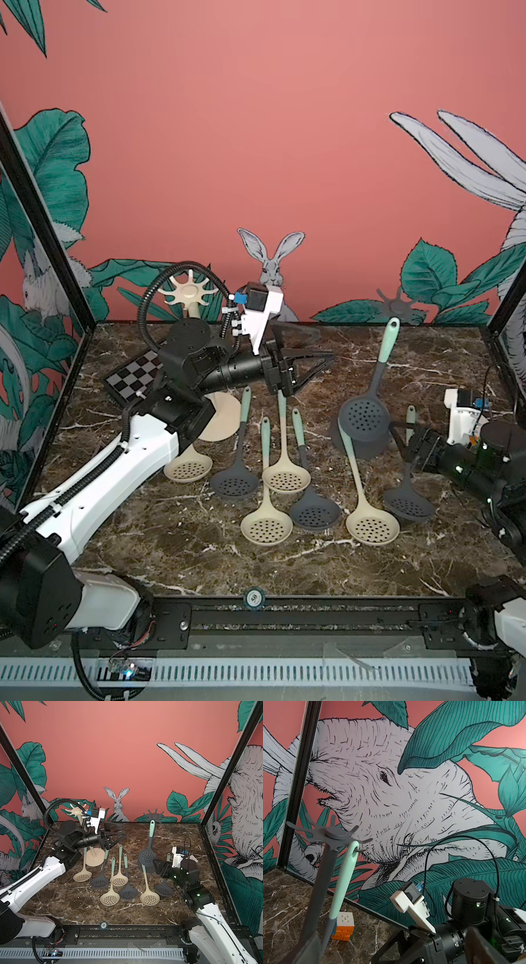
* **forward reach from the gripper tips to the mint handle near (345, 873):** 11 cm
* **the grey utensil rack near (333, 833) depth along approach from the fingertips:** 13 cm
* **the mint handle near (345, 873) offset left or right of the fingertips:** 5 cm to the left
